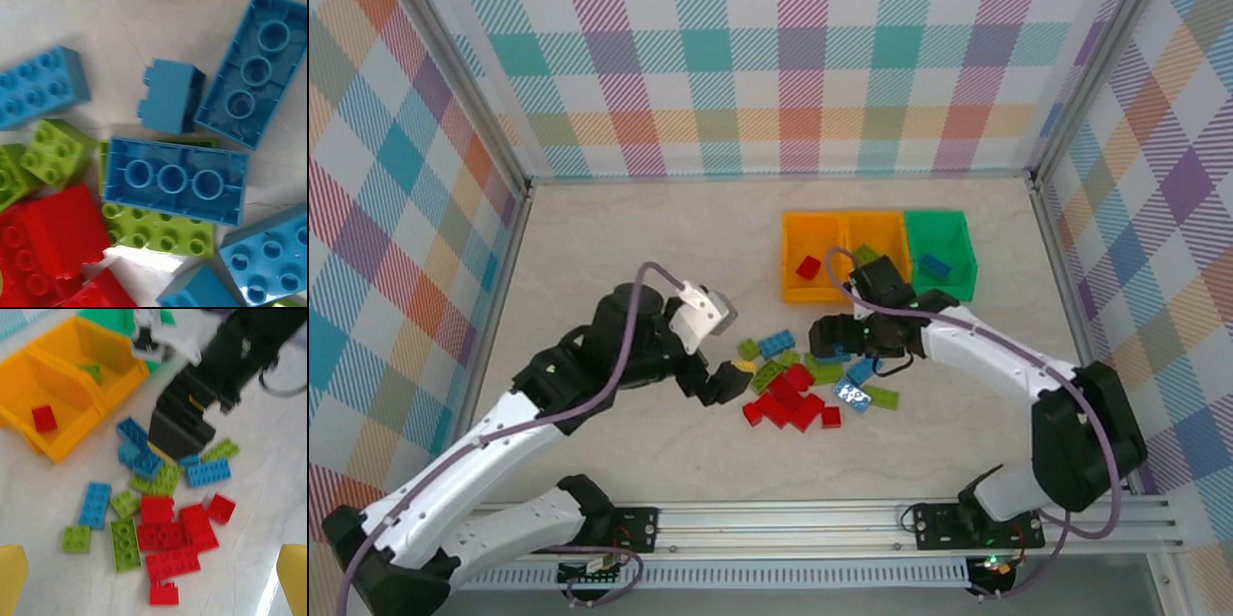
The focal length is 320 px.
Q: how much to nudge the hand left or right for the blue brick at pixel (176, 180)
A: right: 0.009 m
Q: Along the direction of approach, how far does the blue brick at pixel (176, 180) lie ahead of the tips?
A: about 0.058 m
